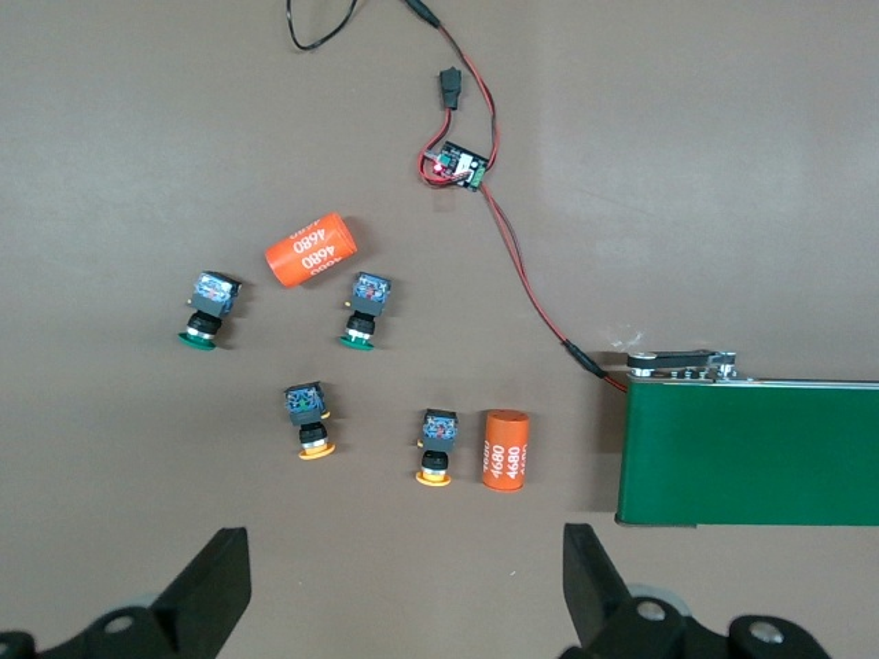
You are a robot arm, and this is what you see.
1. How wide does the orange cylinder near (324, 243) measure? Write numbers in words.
Four centimetres.
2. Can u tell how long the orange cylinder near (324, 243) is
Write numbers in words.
Eight centimetres.
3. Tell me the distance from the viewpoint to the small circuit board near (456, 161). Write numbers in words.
Fifty-four centimetres.
